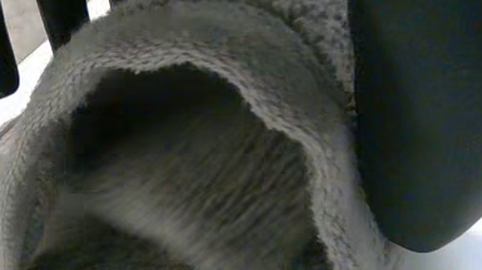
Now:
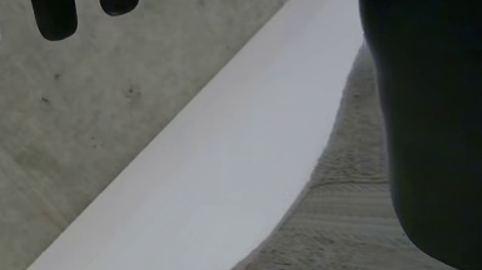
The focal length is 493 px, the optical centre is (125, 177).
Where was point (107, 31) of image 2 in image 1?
out of view
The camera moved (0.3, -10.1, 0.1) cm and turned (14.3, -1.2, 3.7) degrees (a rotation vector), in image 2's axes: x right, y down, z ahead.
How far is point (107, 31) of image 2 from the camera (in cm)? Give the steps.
Same point in image 1: out of view, so can't triangulate
Depth by eye: about 73.2 cm
